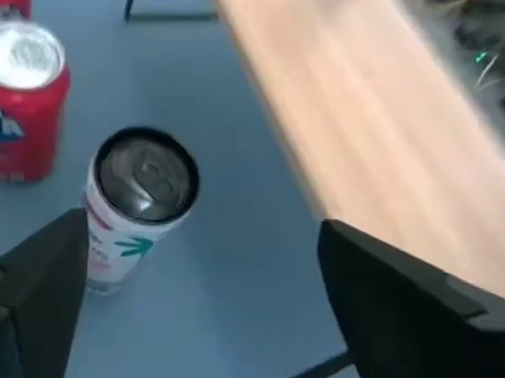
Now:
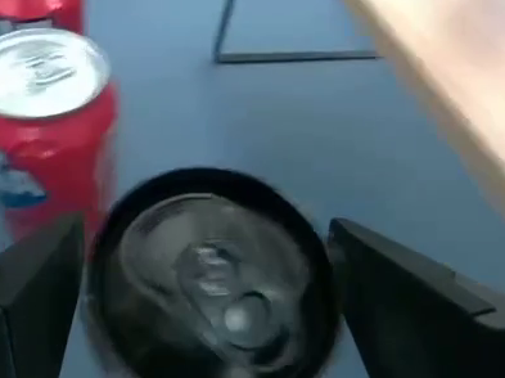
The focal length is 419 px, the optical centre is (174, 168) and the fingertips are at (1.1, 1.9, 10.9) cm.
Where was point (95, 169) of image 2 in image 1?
[57, 117]
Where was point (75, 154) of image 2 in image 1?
[47, 111]
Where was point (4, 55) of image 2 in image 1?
out of view
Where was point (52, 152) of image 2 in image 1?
[33, 110]
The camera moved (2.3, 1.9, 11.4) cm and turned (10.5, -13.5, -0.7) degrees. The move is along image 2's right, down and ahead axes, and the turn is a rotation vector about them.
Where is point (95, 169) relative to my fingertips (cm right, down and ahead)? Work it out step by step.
Match in image 1: (57, 117)
Lens distortion: small
With the camera's turn undone = (57, 117) rotated by (-10.5, 13.5, 0.7) degrees = (159, 194)
Disparity in x = 159 - 95 = 64 px
Pixels from centre = 159 - 174 = -15 px
Depth = (focal length * move right - pixels from centre * move ahead) / disparity = (419 * 2.3 - (-15) * 11.4) / 64 = (963.7 - (-171)) / 64 = 1134.7 / 64 = 17.7 cm
Right of the camera = (x - centre x) * depth / focal length = (95 - 174) * 17.7 / 419 = -3.3 cm
Down from the camera = (y - centre y) * depth / focal length = (169 - 168) * 17.7 / 419 = 0.0 cm
Offset = (right, down, depth) - fingertips = (-3.3, 0.0, 17.7) - (1.1, 1.9, 10.9) = (-4.4, -1.9, 6.8) cm
Between the fingers? no
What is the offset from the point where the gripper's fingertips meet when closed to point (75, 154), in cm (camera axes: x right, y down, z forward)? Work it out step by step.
Match in image 1: (47, 111)
Lens distortion: small
With the camera's turn undone = (47, 111) rotated by (-10.5, 13.5, 0.7) degrees = (150, 188)
Disparity in x = 150 - 75 = 75 px
Pixels from centre = 150 - 174 = -24 px
Depth = (focal length * move right - pixels from centre * move ahead) / disparity = (419 * 2.3 - (-24) * 11.4) / 75 = (963.7 - (-273.6)) / 75 = 1237.3 / 75 = 16.5 cm
Right of the camera = (x - centre x) * depth / focal length = (75 - 174) * 16.5 / 419 = -3.9 cm
Down from the camera = (y - centre y) * depth / focal length = (154 - 168) * 16.5 / 419 = -0.6 cm
Offset = (right, down, depth) - fingertips = (-3.9, -0.6, 16.5) - (1.1, 1.9, 10.9) = (-5.0, -2.5, 5.6) cm
Between the fingers? no
